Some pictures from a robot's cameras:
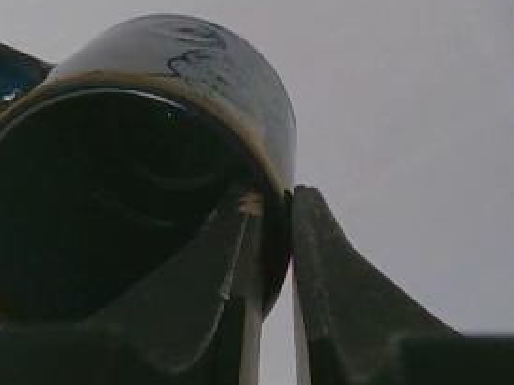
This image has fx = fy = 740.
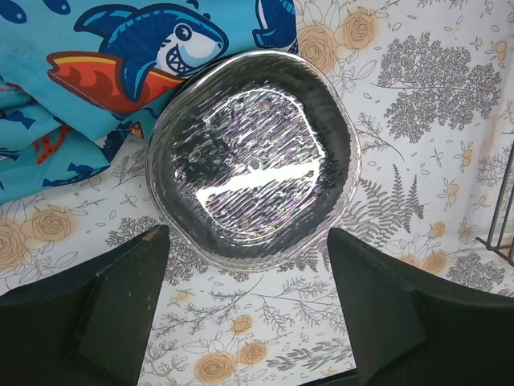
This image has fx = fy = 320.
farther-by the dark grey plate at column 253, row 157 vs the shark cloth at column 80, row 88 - 7.1 centimetres
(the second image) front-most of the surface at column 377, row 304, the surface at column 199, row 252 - the surface at column 377, row 304
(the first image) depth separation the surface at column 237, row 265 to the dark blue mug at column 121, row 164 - 8.9 centimetres
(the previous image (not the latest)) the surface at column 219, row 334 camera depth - 7.9 centimetres
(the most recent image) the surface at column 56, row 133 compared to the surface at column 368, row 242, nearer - the surface at column 56, row 133
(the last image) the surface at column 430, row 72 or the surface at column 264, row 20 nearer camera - the surface at column 264, row 20
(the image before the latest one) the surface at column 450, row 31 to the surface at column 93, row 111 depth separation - 40.8 centimetres
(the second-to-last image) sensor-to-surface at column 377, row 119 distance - 61.6 centimetres
